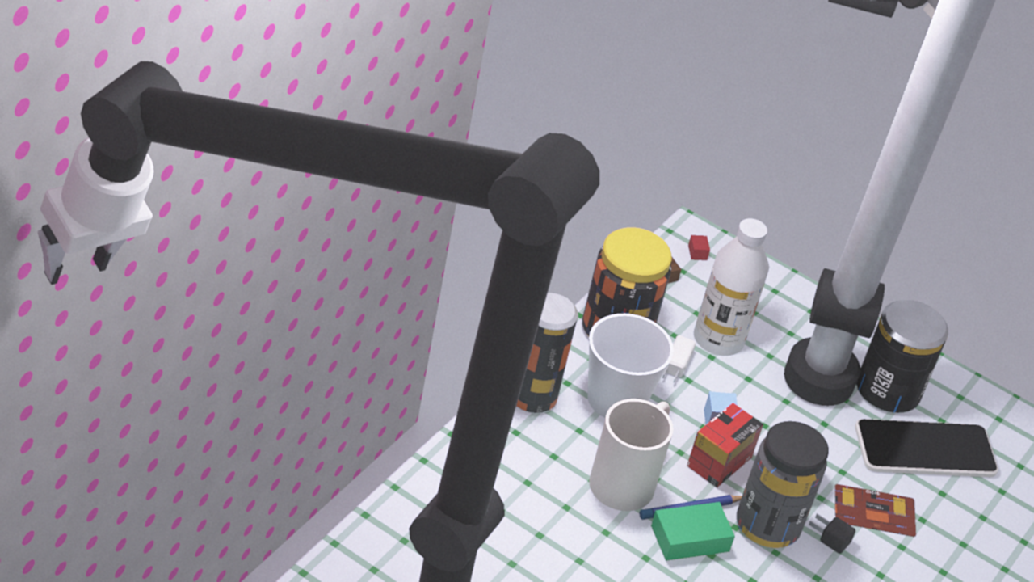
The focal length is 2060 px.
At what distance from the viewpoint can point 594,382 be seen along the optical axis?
2166 mm

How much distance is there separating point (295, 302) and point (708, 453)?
585 mm

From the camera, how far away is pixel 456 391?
3.056 m

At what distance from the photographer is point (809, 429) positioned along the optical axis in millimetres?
2046

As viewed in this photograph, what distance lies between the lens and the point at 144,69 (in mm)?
1725

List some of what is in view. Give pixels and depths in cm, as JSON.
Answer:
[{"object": "card", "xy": [876, 510], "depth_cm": 215.3}, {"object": "block", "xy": [699, 247], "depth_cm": 238.6}]

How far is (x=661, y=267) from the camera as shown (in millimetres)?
2192

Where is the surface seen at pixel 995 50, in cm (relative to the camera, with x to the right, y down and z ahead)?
(91.1, -45.8, 391.9)

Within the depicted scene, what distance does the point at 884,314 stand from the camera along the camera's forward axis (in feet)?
7.259

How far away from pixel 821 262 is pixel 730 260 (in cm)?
122.0

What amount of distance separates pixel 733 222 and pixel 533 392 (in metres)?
1.346

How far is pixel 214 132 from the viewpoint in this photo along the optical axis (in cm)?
166.0

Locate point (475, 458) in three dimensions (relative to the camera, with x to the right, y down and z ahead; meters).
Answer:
(-0.035, 0.140, 1.718)

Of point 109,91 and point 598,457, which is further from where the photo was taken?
point 598,457

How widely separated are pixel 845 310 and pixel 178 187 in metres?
0.704

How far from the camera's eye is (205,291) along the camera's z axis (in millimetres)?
2242

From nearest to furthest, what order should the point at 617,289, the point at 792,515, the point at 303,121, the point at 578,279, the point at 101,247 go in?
the point at 303,121
the point at 101,247
the point at 792,515
the point at 617,289
the point at 578,279

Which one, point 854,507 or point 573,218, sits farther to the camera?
point 573,218
